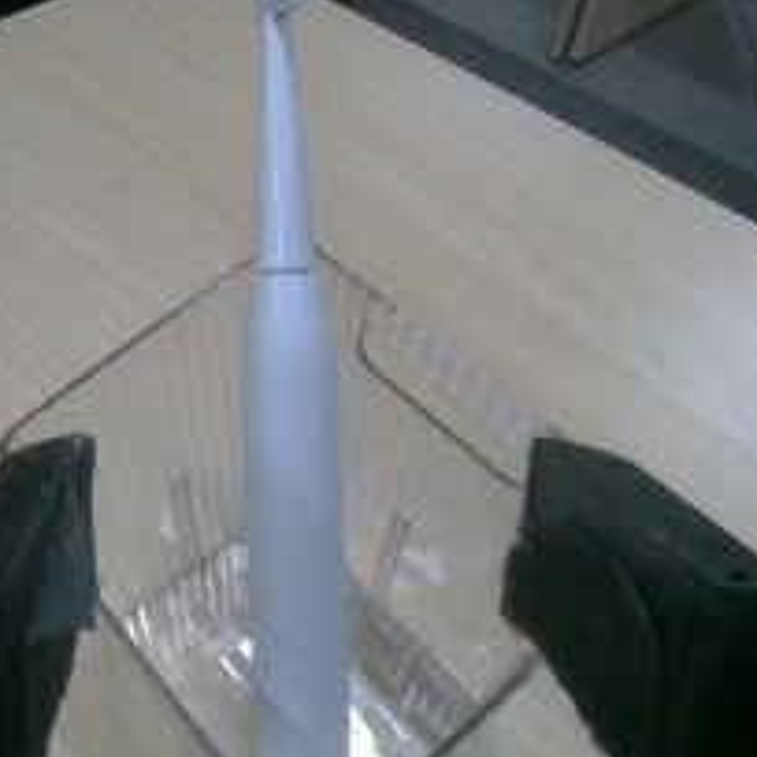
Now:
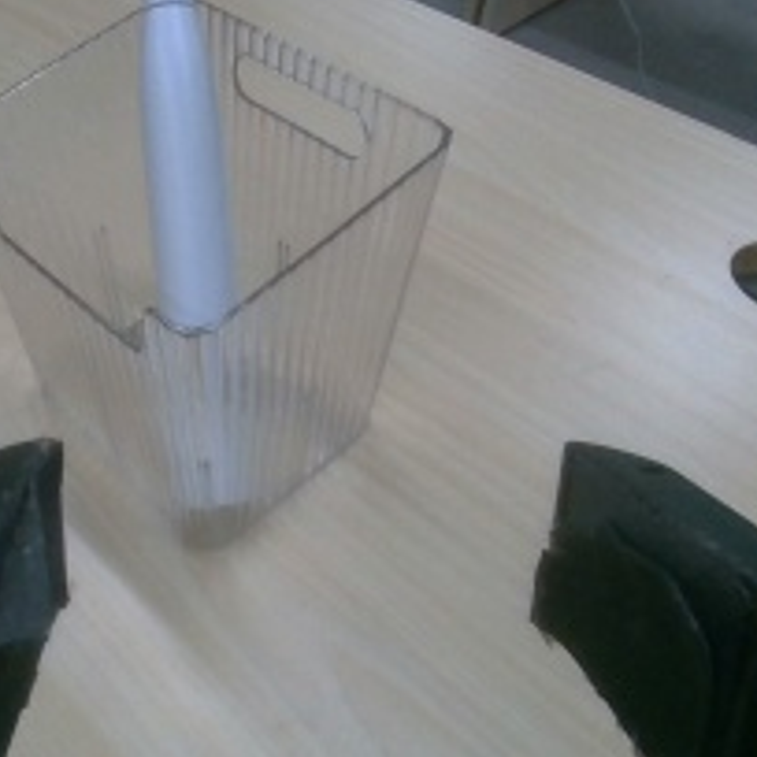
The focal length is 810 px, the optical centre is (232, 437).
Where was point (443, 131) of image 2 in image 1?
hidden
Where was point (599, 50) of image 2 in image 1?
[703, 76]
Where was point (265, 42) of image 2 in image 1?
[404, 325]
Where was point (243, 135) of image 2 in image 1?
[362, 403]
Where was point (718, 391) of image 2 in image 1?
out of view
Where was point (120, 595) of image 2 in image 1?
out of view
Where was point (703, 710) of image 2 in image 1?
on the gripper
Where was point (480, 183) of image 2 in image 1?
[618, 368]
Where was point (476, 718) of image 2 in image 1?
out of view
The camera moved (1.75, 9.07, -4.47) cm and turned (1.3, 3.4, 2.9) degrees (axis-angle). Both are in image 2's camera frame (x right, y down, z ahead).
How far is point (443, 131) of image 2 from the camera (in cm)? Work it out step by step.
Match in image 1: hidden, so can't triangulate
Depth by eye: about 19.7 cm
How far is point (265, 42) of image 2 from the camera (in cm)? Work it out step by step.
Match in image 1: (404, 325)
Lens distortion: small
With the camera's turn undone = (404, 325) rotated by (-1.3, -3.4, -2.9) degrees = (349, 338)
Disparity in y = 338 - 42 = 296 px
Pixels from centre = 338 - 437 = -99 px
Depth = (focal length * move down - pixels from centre * move ahead) / disparity = (810 * 9.07 - (-99) * (-4.47)) / 296 = (7346.7 - 442.53) / 296 = 6904.17 / 296 = 23.3 cm
